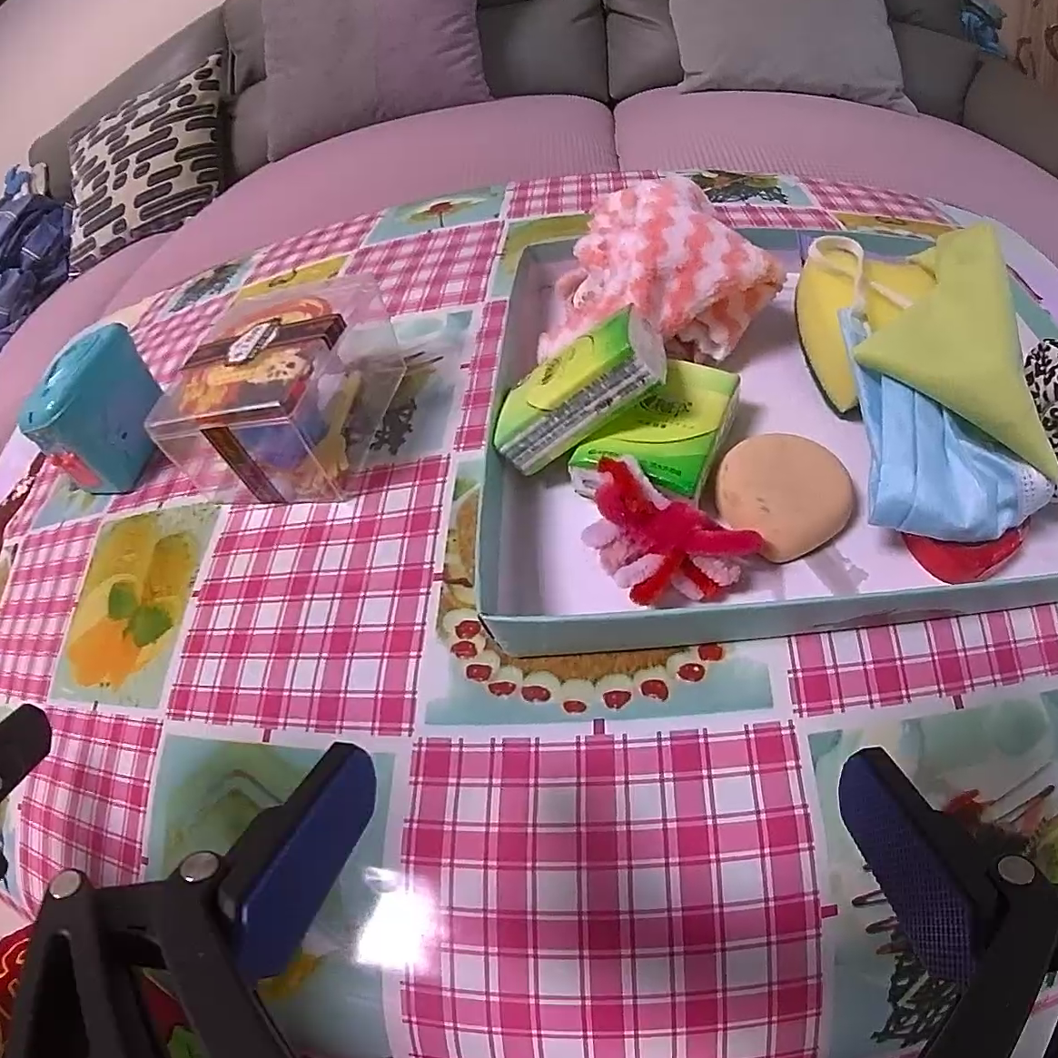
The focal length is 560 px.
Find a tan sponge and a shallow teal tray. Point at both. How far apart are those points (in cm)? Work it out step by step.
Tan sponge: at (784, 499), depth ≈ 18.3 cm
Shallow teal tray: at (829, 622), depth ≈ 16.9 cm
Offset across the image ≈ 4.3 cm
Depth offset = 18.3 - 16.9 = 1.4 cm
Total distance = √(offset across the image² + depth offset²) = √(4.3² + 1.4²) = 4.5 cm
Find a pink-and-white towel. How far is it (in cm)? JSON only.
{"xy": [670, 259], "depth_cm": 19.5}
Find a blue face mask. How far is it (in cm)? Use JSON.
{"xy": [938, 472], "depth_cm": 15.9}
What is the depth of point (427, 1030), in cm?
12.2
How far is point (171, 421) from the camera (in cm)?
18.4
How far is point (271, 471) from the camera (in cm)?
21.1
